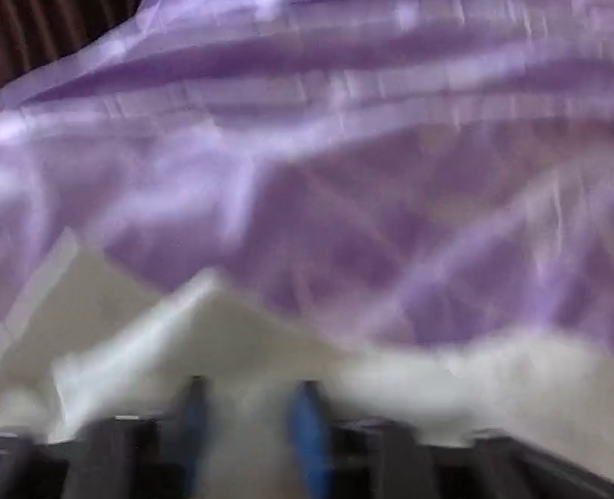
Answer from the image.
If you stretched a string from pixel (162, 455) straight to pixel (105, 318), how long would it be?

124 mm or so.

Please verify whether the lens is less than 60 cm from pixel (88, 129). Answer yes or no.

Yes

